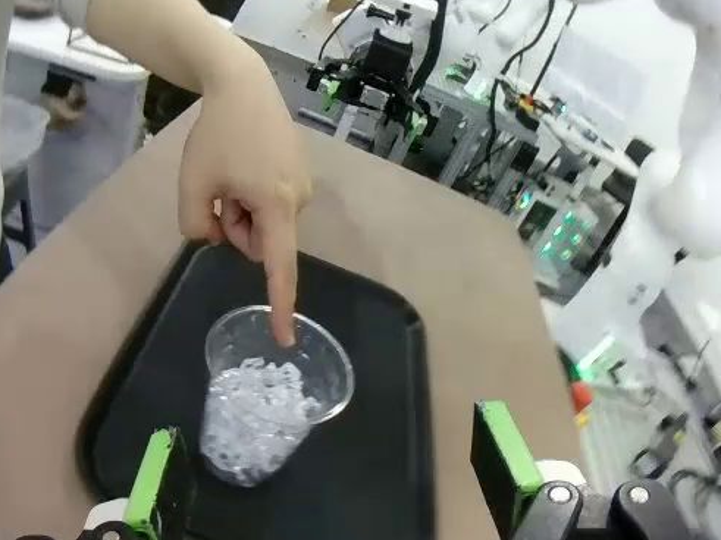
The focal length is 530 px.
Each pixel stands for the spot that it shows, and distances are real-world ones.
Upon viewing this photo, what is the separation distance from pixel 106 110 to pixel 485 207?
208.7cm

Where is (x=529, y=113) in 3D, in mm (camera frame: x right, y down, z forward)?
(846, -776, 2480)

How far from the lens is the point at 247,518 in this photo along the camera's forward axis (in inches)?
13.10

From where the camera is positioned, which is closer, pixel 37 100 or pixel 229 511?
pixel 229 511

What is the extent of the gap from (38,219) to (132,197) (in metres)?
1.341

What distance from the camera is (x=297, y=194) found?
33.9 centimetres

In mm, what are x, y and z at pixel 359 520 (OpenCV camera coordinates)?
(1, 187, 368)

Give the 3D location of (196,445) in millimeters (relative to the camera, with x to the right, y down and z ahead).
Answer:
(-119, 128, 360)

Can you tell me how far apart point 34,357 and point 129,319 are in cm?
9.4

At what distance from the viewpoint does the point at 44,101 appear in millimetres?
2107

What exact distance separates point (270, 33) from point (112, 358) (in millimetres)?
4201

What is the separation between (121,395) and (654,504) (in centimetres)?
36.1

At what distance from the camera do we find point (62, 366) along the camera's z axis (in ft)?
1.173

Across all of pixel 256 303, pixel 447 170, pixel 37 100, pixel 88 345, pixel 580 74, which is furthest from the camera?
pixel 447 170

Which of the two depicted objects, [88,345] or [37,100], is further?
[37,100]

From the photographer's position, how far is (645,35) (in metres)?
3.602

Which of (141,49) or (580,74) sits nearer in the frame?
(141,49)

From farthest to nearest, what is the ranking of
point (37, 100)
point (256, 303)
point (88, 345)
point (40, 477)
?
point (37, 100) → point (256, 303) → point (88, 345) → point (40, 477)

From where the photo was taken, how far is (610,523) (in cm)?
10.9

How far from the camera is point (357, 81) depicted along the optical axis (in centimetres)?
57.2

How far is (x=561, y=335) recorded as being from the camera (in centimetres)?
88.4

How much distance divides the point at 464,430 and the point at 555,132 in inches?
89.43

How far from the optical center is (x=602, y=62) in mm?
2203
